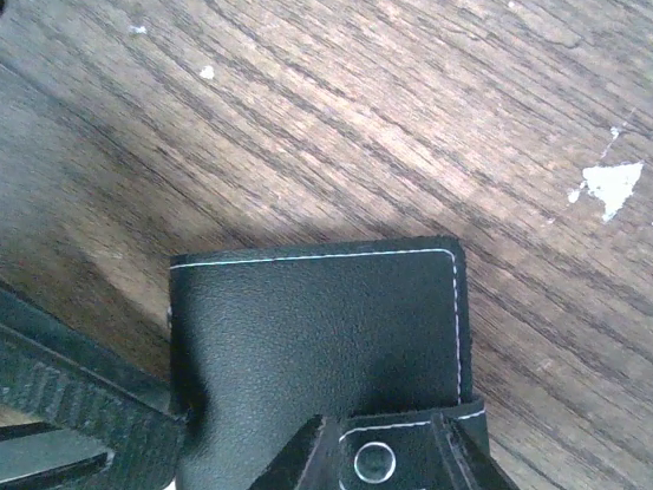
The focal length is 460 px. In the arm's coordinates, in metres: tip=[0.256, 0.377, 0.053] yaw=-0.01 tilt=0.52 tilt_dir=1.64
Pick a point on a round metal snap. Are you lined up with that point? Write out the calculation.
Round metal snap: at (373, 459)
Going straight down, the gripper lands at: (384, 434)
Error right in the picture ≈ -0.003 m
Error up in the picture ≈ -0.006 m
Picture right, in the arm's axes = (cos(yaw), sin(yaw)) = (cos(-0.01), sin(-0.01)) = (1.000, -0.010)
Picture up, in the arm's axes = (-sin(yaw), cos(yaw)) = (0.010, 1.000)
Move = error right × picture right + error up × picture up = -0.003 × (1.000, -0.010) + (-0.006) × (0.010, 1.000) = (-0.003, -0.006) m
Goal = tip + move = (0.256, 0.377) + (-0.003, -0.006) = (0.253, 0.371) m
Distance to move = √((-0.003)² + (-0.006)²) = 0.007 m
Lined up (within 0.02 m)? 0.007 < 0.02, so yes
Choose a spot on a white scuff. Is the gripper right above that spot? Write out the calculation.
White scuff: at (609, 183)
Going straight down, the gripper lands at: (384, 434)
Error right in the picture ≈ 0.062 m
Error up in the picture ≈ 0.064 m
Picture right, in the arm's axes = (cos(yaw), sin(yaw)) = (cos(-0.01), sin(-0.01)) = (1.000, -0.010)
Picture up, in the arm's axes = (-sin(yaw), cos(yaw)) = (0.010, 1.000)
Move = error right × picture right + error up × picture up = 0.062 × (1.000, -0.010) + 0.064 × (0.010, 1.000) = (0.063, 0.063) m
Goal = tip + move = (0.256, 0.377) + (0.063, 0.063) = (0.319, 0.440) m
Distance to move = √(0.063² + 0.063²) = 0.089 m
Lined up (within 0.02 m)? 0.089 ≥ 0.02, so no
